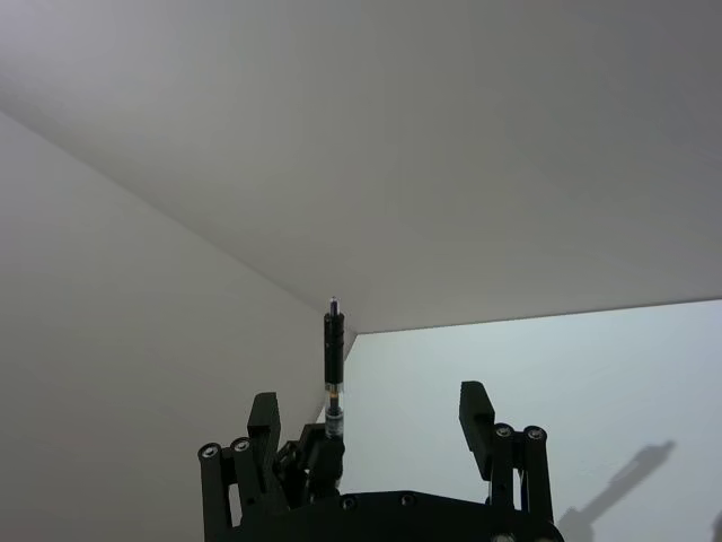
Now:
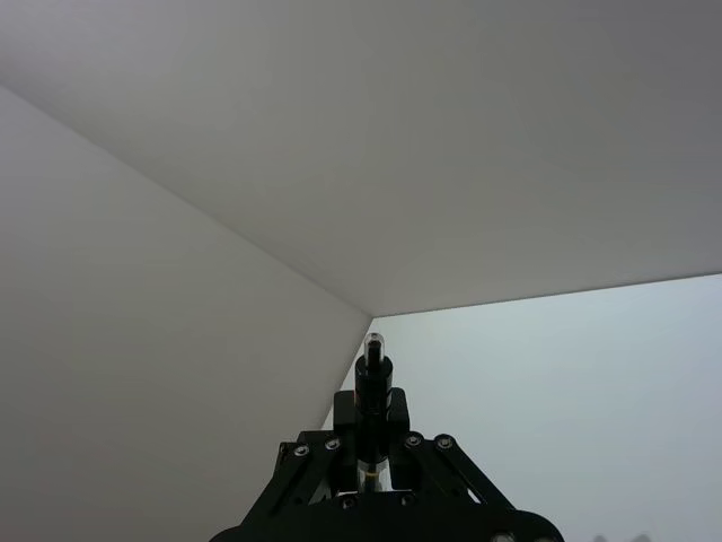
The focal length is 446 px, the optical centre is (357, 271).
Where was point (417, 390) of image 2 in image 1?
[397, 404]
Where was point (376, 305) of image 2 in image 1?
[360, 325]
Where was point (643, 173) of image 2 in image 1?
[576, 234]
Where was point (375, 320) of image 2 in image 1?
[359, 336]
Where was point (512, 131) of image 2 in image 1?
[474, 197]
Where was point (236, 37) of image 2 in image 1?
[248, 109]
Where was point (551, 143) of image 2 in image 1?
[504, 208]
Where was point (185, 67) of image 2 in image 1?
[200, 124]
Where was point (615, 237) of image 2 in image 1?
[560, 279]
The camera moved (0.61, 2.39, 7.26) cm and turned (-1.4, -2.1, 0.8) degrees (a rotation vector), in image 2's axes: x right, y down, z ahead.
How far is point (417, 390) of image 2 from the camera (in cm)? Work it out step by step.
Same point in image 1: (397, 404)
Lens distortion: small
Corrected for the turn = (397, 404) rotated by (1.4, 2.1, -0.8) degrees = (415, 392)
Disparity in x = 415 − 417 = -2 px, too small to triangulate
Depth by eye ≈ 66.9 cm
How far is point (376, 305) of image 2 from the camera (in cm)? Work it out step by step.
Same point in image 1: (360, 325)
Lens distortion: small
Corrected for the turn = (360, 325) rotated by (1.4, 2.1, -0.8) degrees = (377, 314)
Disparity in y = 314 − 305 = 9 px, too small to triangulate
Depth by eye ≈ 85.5 cm
